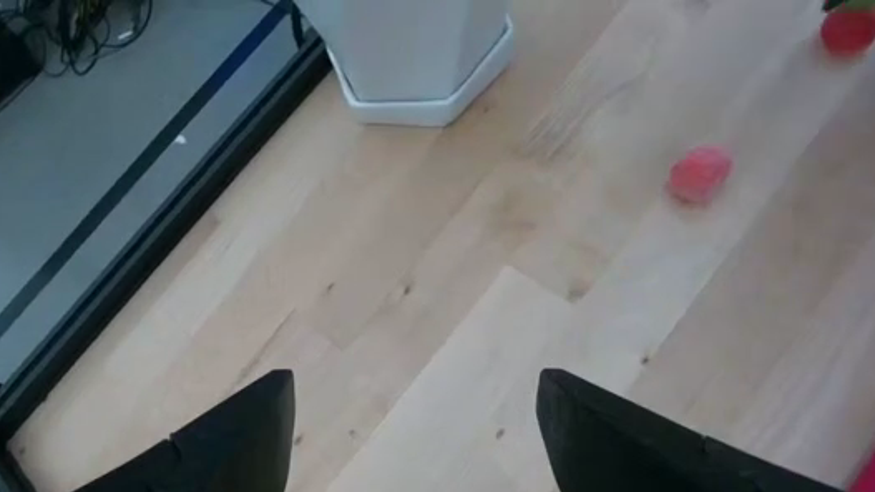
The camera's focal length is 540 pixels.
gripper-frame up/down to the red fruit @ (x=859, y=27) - Up by 99 mm.
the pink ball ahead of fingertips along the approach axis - 200 mm.
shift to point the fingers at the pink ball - Right by 168 mm, then up by 24 mm.
